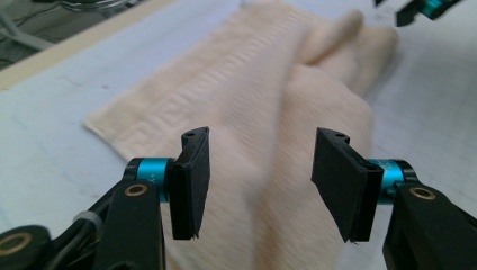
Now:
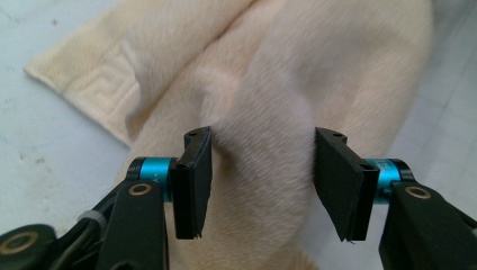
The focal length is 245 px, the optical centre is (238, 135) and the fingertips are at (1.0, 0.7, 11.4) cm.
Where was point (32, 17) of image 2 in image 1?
[88, 82]
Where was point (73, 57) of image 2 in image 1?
[119, 115]
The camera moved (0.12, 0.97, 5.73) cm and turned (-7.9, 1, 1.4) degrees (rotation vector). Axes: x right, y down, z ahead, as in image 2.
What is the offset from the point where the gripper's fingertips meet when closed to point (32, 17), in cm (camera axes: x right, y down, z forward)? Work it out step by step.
Match in image 1: (88, 82)
Lens distortion: small
With the camera's turn undone = (88, 82) rotated by (7.9, -1, -1.4) degrees = (74, 48)
Shift in x = 74 − 32 = 42 px
Pixels from centre = 74 − 238 = -164 px
Depth = (focal length × move right − pixels from centre × move ahead) / shift = (245 × 0.12 − (-164) × 5.73) / 42 = (29.4 − (-939.72)) / 42 = 969.12 / 42 = 23.1 cm
Right of the camera ≈ -19.7 cm
Down from the camera ≈ -11.2 cm
Offset = (right, down, depth) − fingertips = (-19.7, -11.2, 23.1) − (1.0, 0.7, 11.4) = (-20.7, -11.9, 11.7) cm
Would closing now pinch that exact spot? no
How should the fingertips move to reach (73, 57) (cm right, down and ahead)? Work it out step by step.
Match in image 1: (119, 115)
Lens distortion: small
With the camera's turn undone = (119, 115) rotated by (7.9, -1, -1.4) degrees = (110, 83)
Shift in x = 110 − 73 = 37 px
Pixels from centre = 110 − 238 = -128 px
Depth = (focal length × move right − pixels from centre × move ahead) / shift = (245 × 0.12 − (-128) × 5.73) / 37 = (29.4 − (-733.44)) / 37 = 762.84 / 37 = 20.6 cm
Right of the camera = (x − centre x) × depth / focal length = (73 − 238) × 20.6 / 245 = -13.9 cm
Down from the camera = (y − centre y) × depth / focal length = (57 − 135) × 20.6 / 245 = -6.6 cm
Offset = (right, down, depth) − fingertips = (-13.9, -6.6, 20.6) − (1.0, 0.7, 11.4) = (-14.9, -7.3, 9.2) cm
Would closing now pinch that exact spot? no
